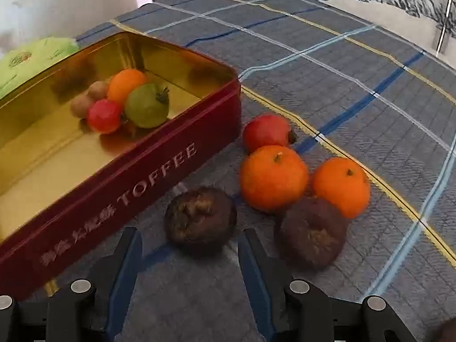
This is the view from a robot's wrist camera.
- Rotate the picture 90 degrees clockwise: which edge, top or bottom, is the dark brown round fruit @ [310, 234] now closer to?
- bottom
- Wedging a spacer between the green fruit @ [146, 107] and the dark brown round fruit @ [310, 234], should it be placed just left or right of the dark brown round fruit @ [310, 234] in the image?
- left
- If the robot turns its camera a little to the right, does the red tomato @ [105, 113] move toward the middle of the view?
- no
